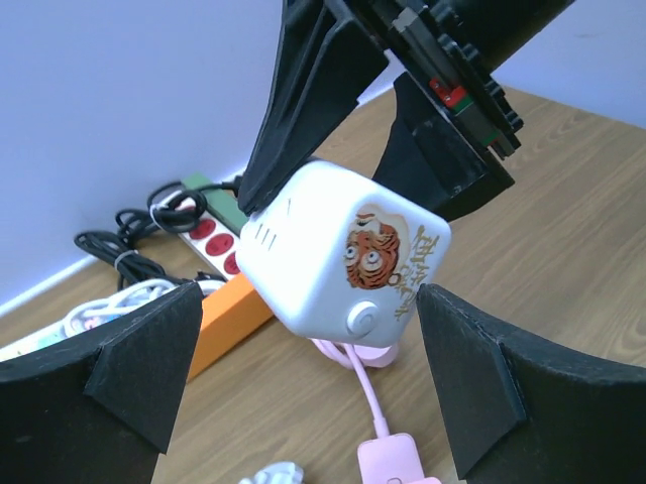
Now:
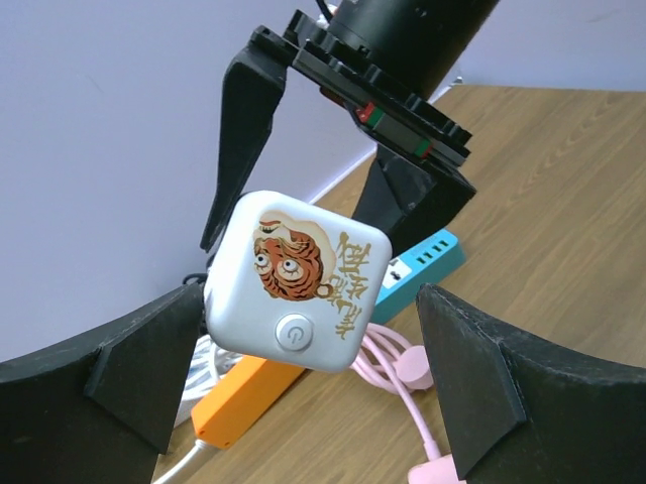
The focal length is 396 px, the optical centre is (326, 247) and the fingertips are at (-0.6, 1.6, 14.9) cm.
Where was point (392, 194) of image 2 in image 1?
[430, 168]
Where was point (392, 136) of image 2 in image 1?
[470, 125]
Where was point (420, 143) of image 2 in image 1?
[490, 134]
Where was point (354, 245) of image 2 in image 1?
[427, 237]
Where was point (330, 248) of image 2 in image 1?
[408, 240]
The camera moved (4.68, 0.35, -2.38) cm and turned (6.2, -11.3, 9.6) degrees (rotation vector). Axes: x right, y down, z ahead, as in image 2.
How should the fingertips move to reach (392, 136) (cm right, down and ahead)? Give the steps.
Same point in image 1: (470, 125)
Lens distortion: small
Corrected for the turn = (470, 125) rotated by (-6.2, 11.3, -9.6) degrees = (539, 132)
Disparity in x = 539 - 392 = 147 px
Pixels from centre = 539 - 326 = 213 px
Depth = (focal length * move right - pixels from centre * move ahead) / disparity = (396 * 4.68 - 213 * (-2.38)) / 147 = (1853.28 - (-506.94)) / 147 = 2360.22 / 147 = 16.1 cm
Right of the camera = (x - centre x) * depth / focal length = (392 - 326) * 16.1 / 396 = 2.7 cm
Down from the camera = (y - centre y) * depth / focal length = (136 - 247) * 16.1 / 396 = -4.5 cm
Offset = (right, down, depth) - fingertips = (2.7, -4.5, 16.1) - (-0.6, 1.6, 14.9) = (3.3, -6.1, 1.2) cm
If I closed now, would that point be between the fingertips? no
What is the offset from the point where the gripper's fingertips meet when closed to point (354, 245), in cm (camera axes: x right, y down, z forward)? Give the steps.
Same point in image 1: (427, 237)
Lens distortion: small
Corrected for the turn = (427, 237) rotated by (-6.2, 11.3, -9.6) degrees = (516, 256)
Disparity in x = 516 - 354 = 162 px
Pixels from centre = 516 - 326 = 190 px
Depth = (focal length * move right - pixels from centre * move ahead) / disparity = (396 * 4.68 - 190 * (-2.38)) / 162 = (1853.28 - (-452.2)) / 162 = 2305.48 / 162 = 14.2 cm
Right of the camera = (x - centre x) * depth / focal length = (354 - 326) * 14.2 / 396 = 1.0 cm
Down from the camera = (y - centre y) * depth / focal length = (245 - 247) * 14.2 / 396 = -0.1 cm
Offset = (right, down, depth) - fingertips = (1.0, -0.1, 14.2) - (-0.6, 1.6, 14.9) = (1.6, -1.7, -0.7) cm
If I closed now, would that point be between the fingertips? maybe
